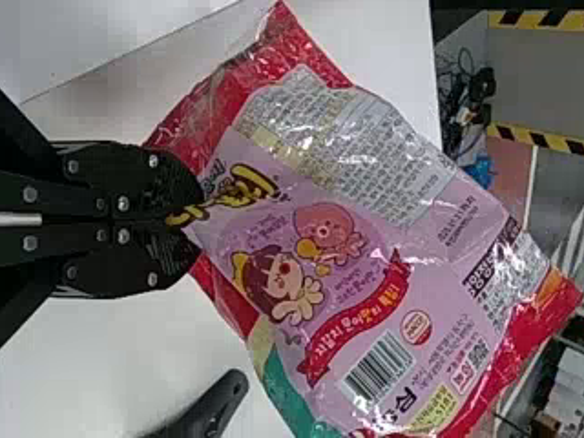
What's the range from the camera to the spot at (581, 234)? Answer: Approx. 19.6 ft
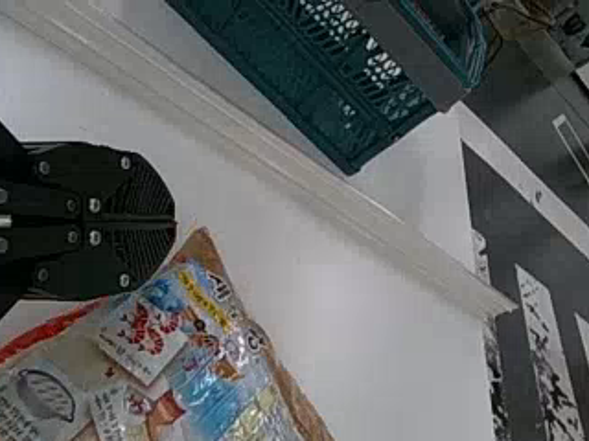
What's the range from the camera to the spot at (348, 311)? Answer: Approx. 1.2 ft
